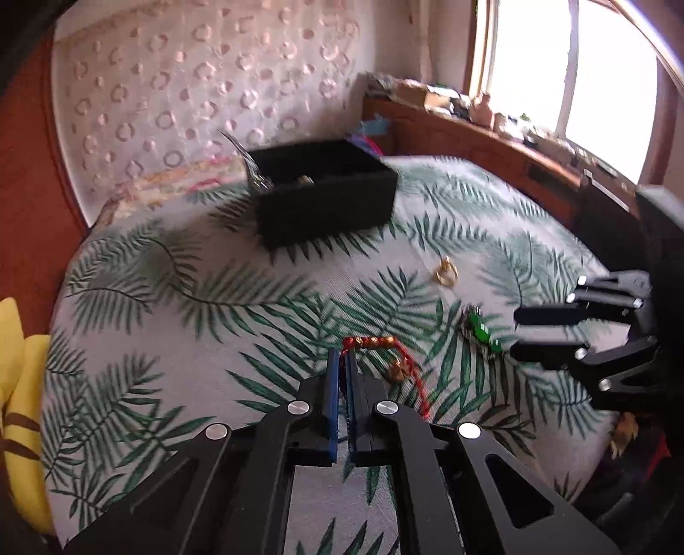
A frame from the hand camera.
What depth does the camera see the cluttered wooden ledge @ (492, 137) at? That's 1.055 m.
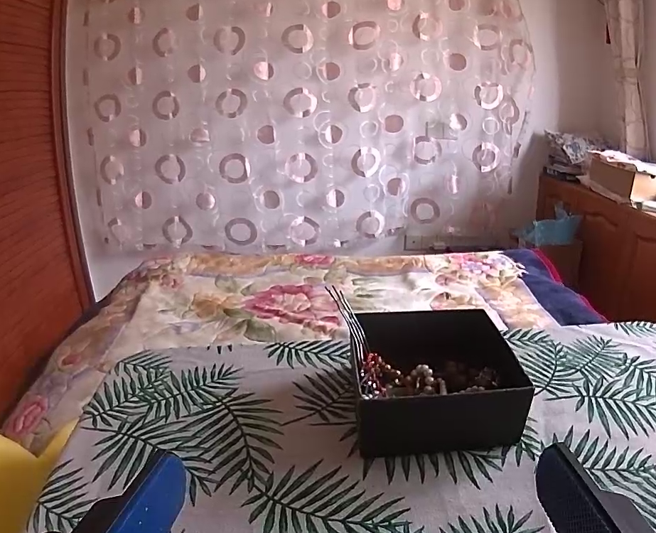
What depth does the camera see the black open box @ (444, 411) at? That's 0.281 m.
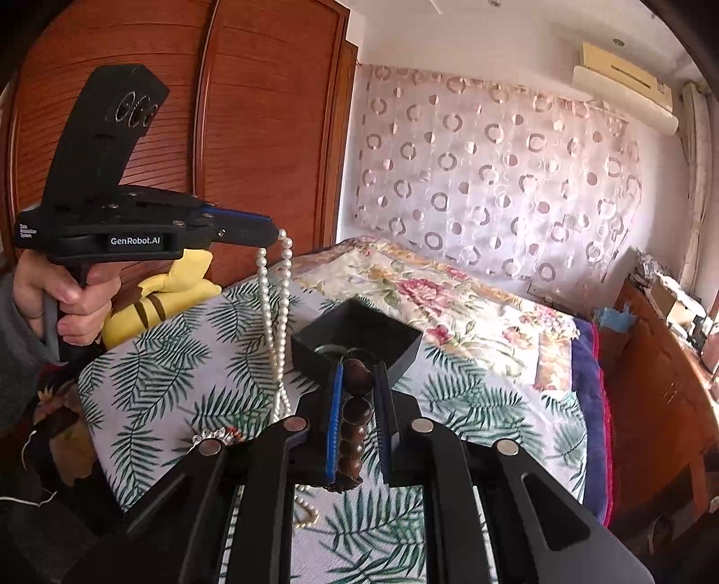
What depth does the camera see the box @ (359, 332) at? That's 0.426 m.
